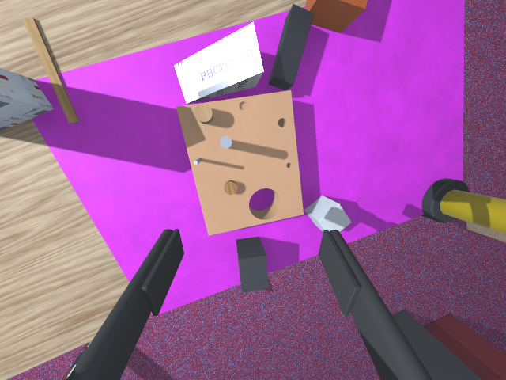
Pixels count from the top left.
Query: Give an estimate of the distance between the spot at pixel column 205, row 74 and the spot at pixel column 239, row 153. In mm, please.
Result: 116
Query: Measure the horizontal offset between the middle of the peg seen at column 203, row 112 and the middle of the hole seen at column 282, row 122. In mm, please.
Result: 106
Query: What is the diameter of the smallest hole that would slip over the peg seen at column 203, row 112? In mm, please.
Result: 21
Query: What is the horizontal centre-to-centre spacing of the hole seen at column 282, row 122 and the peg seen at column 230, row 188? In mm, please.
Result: 117
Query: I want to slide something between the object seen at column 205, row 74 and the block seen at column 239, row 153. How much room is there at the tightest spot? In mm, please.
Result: 11
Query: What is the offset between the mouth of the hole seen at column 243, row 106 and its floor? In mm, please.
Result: 3
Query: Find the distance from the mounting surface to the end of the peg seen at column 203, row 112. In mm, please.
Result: 23
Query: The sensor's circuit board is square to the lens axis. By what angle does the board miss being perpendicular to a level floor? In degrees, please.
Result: 74
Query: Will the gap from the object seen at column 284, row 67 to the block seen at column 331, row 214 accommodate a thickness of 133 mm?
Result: Yes.
